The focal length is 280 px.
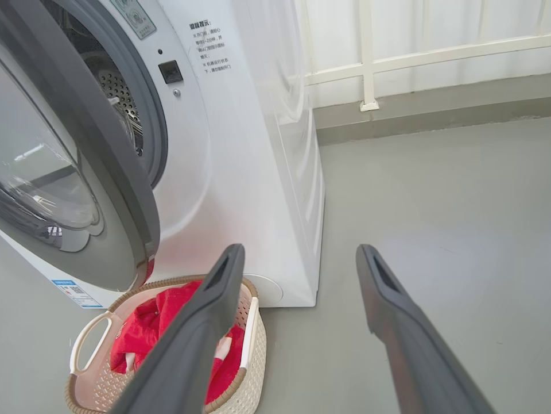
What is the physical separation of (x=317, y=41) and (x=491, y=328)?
3.797 ft

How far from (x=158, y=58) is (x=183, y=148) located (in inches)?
4.32

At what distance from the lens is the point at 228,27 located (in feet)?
0.967

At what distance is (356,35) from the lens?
3.739ft

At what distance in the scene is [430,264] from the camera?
60.4 cm

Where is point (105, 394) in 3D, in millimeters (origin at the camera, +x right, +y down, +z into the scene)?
(-285, 313, 457)

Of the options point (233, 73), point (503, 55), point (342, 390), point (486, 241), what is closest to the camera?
point (233, 73)

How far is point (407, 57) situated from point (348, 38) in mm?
243

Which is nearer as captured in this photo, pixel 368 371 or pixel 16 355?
pixel 368 371

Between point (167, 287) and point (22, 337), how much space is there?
1.752 ft

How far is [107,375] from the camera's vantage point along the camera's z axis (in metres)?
0.480

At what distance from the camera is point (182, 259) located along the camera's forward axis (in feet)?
1.722

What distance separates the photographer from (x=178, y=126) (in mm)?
389

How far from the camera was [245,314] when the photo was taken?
0.502 metres

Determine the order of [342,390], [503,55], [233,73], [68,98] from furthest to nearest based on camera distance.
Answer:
[503,55]
[342,390]
[233,73]
[68,98]

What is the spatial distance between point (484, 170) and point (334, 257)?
554 millimetres

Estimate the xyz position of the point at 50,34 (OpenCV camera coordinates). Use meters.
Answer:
(-0.157, -0.120, 0.208)

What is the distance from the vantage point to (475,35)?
3.509 feet

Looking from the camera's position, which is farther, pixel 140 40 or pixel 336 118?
pixel 336 118

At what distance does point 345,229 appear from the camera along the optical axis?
0.767 metres

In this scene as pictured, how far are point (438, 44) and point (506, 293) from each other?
3.364ft

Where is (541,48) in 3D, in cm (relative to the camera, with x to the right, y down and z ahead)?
(108.6, -65.1, 109.9)

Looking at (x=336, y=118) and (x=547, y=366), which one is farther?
(x=336, y=118)
